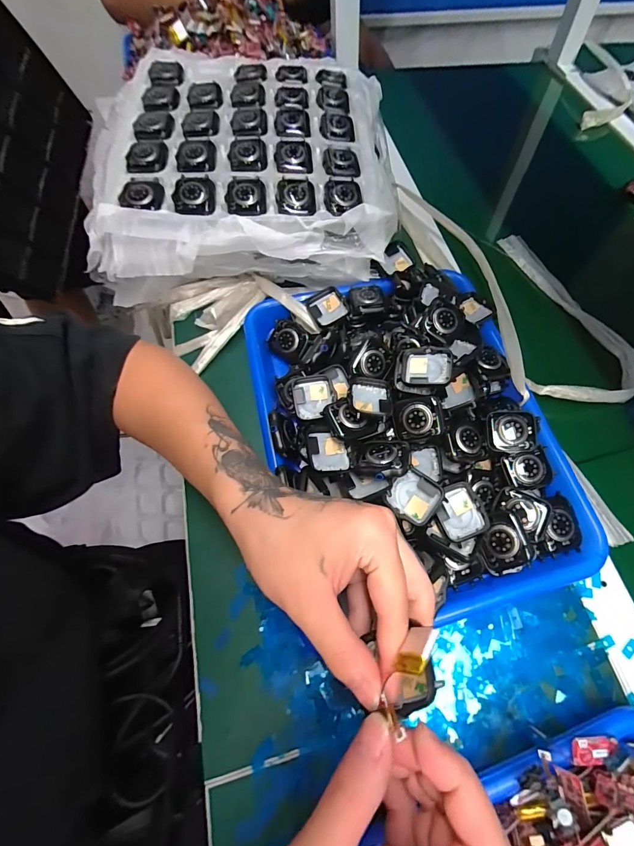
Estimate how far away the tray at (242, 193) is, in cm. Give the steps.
Edges: (92, 180), (394, 180)
Physical size ≈ 36.0 cm
Size in the image = 394 - 92 = 302 px
Focal length ≈ 370 px
Distance from the camera = focal length * physical size / size in the image = 370 * 36.0 / 302 = 44.1 cm
